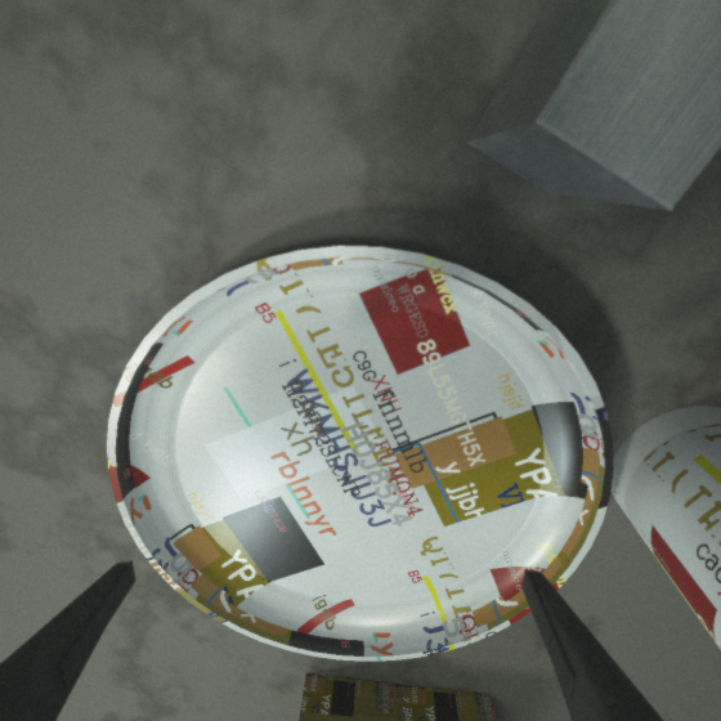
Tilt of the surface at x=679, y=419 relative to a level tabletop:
90 degrees
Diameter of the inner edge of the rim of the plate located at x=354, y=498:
206 mm
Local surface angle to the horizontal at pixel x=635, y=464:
89 degrees
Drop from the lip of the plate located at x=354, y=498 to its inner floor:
17 mm
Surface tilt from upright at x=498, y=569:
66 degrees
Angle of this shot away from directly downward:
23 degrees
